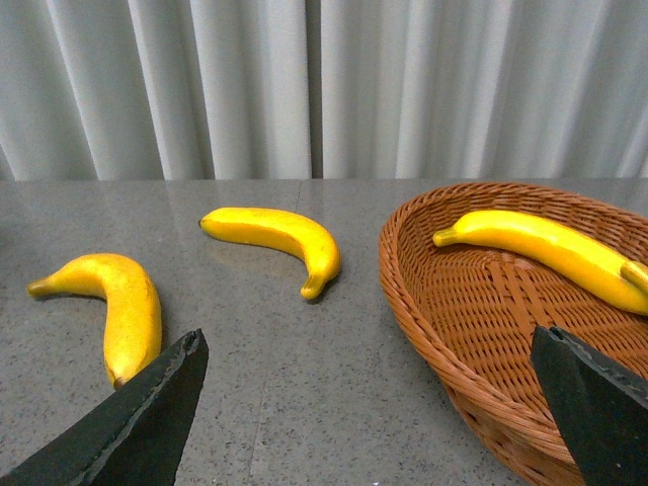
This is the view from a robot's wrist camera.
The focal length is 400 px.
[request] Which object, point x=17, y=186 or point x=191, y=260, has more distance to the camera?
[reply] point x=17, y=186
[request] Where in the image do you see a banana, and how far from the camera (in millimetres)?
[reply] x=551, y=249, 373 mm
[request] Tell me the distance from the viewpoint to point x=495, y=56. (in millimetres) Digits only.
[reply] 566
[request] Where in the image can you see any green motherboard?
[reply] not in the image
